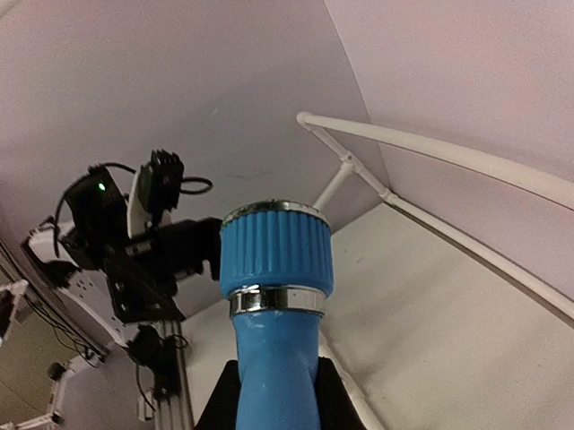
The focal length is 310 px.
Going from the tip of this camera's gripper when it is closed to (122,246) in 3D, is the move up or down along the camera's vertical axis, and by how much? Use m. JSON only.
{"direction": "up", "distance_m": 0.022}

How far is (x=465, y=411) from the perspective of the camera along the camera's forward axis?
0.356 m

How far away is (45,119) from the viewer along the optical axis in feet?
1.815

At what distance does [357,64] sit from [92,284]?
0.805 m

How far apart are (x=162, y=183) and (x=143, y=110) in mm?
478

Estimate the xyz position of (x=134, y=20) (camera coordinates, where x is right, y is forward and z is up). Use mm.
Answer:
(-326, 546, 440)

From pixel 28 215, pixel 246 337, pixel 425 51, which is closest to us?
pixel 246 337

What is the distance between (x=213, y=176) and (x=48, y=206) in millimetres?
439

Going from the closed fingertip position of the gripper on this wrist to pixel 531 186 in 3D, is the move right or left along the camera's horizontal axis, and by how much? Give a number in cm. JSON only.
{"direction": "right", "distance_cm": 23.4}

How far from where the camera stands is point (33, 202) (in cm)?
60.5

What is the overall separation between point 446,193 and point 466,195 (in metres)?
0.075

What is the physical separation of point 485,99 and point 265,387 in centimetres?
53.8

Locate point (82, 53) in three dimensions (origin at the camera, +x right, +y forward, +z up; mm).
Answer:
(-447, 532, 367)

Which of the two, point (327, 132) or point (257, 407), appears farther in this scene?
point (327, 132)

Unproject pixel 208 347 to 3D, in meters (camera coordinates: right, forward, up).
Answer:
(-0.182, 0.721, -0.333)

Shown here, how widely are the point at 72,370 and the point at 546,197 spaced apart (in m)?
1.278

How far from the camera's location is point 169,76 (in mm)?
622

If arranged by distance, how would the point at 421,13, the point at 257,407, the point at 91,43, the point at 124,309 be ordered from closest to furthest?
1. the point at 257,407
2. the point at 124,309
3. the point at 421,13
4. the point at 91,43

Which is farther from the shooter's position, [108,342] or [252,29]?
[108,342]

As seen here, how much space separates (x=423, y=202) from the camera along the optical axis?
77.6cm

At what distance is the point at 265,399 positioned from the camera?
0.199ft

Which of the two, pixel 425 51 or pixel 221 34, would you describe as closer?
pixel 425 51

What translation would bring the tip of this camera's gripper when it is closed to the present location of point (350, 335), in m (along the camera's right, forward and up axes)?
(0.140, 0.492, -0.193)

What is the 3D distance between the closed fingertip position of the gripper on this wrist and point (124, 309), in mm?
198

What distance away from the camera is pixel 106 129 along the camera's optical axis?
0.617 m

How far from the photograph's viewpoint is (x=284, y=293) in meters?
0.081

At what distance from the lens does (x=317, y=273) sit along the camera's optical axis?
85 mm
